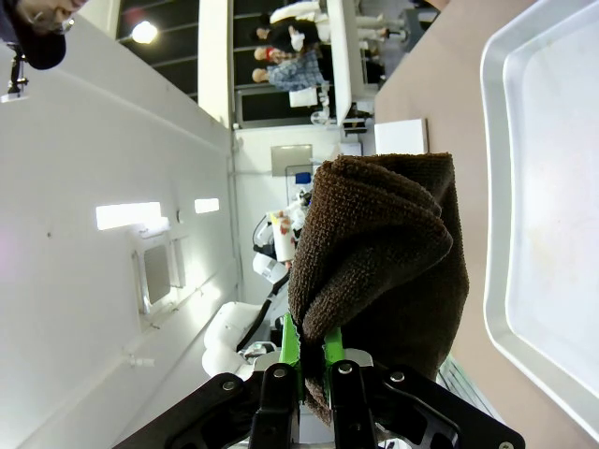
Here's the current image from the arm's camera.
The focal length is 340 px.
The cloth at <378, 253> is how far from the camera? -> About 0.4 ft.
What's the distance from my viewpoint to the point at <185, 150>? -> About 12.9 ft.
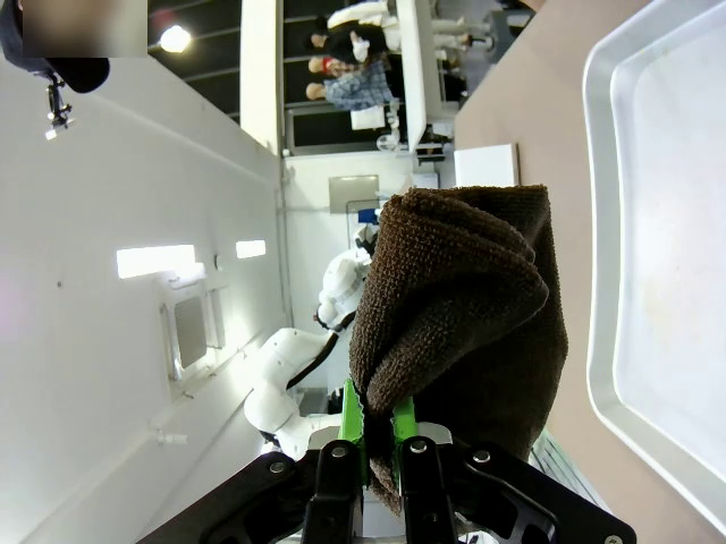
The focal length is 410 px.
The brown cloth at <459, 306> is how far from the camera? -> About 0.4 ft.
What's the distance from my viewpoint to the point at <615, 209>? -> About 1.1 ft.
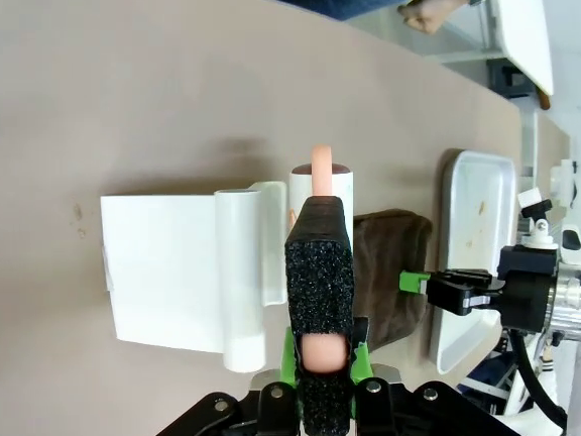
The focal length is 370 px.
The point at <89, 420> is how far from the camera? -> About 0.7 ft.
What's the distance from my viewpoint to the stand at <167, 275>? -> About 0.7 ft.
